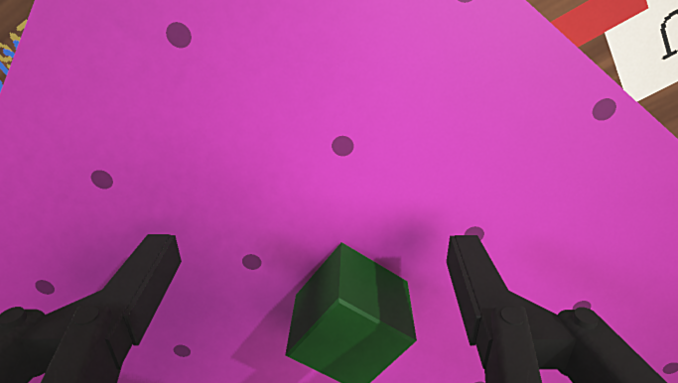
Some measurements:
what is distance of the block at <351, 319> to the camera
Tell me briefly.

12.2cm.

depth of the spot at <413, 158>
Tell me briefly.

I'd say 12.8cm.

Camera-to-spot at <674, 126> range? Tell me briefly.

That's 12.1cm.

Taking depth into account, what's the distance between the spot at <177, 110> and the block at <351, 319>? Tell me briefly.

About 7.5cm.

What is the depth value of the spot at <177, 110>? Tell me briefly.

Around 12.3cm.

